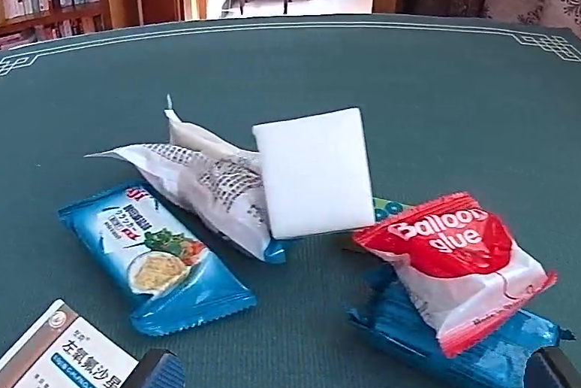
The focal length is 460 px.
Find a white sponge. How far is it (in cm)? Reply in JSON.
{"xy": [314, 160], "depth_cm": 18.9}
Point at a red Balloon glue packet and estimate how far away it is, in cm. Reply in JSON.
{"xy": [464, 272], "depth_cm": 16.9}
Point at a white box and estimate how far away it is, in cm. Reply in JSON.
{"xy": [63, 364], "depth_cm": 15.5}
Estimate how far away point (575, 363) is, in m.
0.199
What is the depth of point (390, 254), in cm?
19.3
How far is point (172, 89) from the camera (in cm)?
34.8
